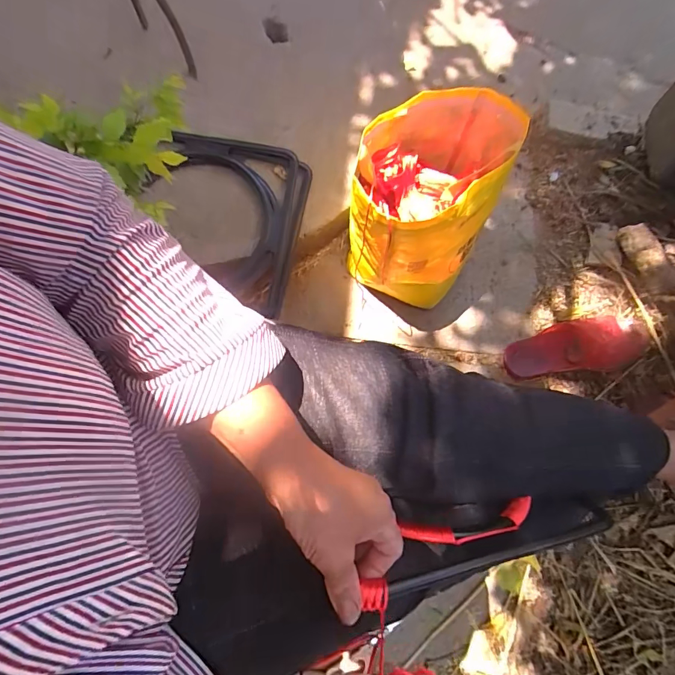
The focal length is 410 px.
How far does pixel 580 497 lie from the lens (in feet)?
1.491

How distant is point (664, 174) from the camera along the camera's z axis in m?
0.797

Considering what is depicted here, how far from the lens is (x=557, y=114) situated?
0.841m

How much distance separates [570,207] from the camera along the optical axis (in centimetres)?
83.1

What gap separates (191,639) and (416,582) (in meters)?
0.170

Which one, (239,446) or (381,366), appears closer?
(239,446)

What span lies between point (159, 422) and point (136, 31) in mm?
899

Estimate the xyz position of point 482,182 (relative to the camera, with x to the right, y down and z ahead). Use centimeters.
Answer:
(19.3, -20.7, 54.7)

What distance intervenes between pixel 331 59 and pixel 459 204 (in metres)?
0.534

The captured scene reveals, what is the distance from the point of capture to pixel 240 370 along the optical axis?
276 mm

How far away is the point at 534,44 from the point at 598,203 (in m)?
0.480

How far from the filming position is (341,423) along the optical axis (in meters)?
0.354

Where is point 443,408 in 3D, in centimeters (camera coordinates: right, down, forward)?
(9.4, 6.3, 36.6)

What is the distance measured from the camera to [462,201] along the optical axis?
0.540m

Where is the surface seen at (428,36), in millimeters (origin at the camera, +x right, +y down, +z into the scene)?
(227, -749, 1019)

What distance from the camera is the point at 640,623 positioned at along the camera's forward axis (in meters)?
0.595

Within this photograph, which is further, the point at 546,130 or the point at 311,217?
the point at 546,130

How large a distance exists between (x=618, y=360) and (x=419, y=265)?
1.238 feet

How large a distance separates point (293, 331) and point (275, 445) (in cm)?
12.9

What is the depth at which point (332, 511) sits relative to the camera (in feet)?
0.899

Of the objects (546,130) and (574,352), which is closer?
(574,352)

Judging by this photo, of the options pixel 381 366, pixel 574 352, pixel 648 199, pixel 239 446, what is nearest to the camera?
pixel 239 446

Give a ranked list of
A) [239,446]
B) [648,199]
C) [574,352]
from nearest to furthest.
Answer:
[239,446], [574,352], [648,199]
